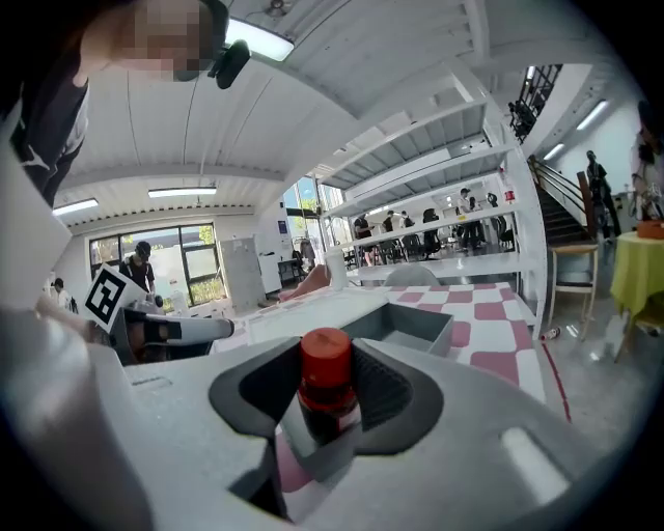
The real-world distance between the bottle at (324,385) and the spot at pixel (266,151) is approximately 3.09 meters.
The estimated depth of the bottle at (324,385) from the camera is 0.09 meters.
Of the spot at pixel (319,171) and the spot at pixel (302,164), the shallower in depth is the spot at pixel (302,164).
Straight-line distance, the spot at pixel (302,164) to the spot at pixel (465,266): 2.99 meters.
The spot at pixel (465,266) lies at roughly 1.14 meters from the camera.
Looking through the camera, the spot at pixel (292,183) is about 3.04 meters away.
